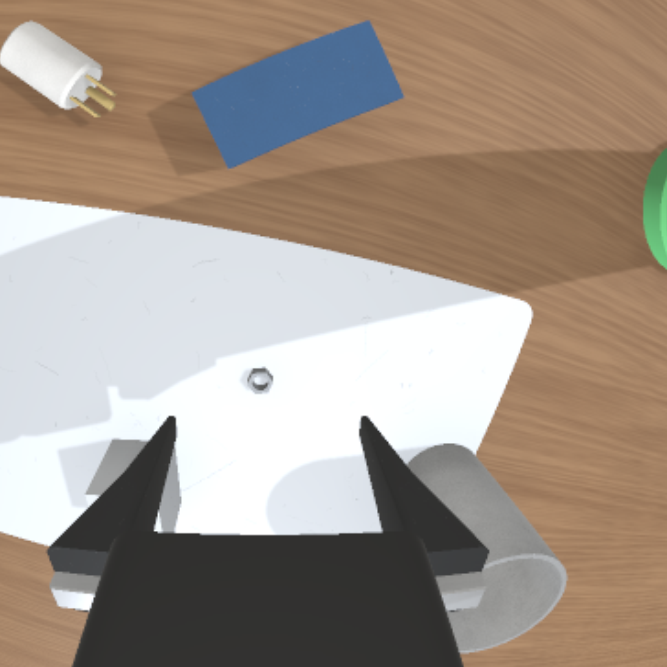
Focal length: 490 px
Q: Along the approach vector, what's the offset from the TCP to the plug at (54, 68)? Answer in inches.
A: Around 2.6 in.
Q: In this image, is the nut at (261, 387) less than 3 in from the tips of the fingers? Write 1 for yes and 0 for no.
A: 0
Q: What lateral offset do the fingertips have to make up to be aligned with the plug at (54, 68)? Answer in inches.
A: Left: 3.9 in.
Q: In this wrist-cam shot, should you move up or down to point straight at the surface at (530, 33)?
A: Up.
